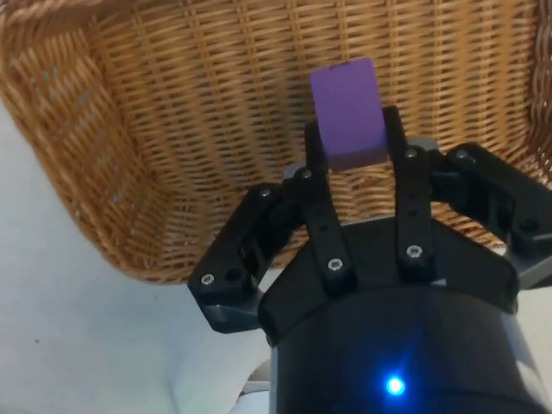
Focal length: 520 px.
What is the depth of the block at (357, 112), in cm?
20.0
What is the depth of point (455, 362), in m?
0.103
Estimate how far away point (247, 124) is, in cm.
32.0
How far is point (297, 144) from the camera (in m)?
0.328
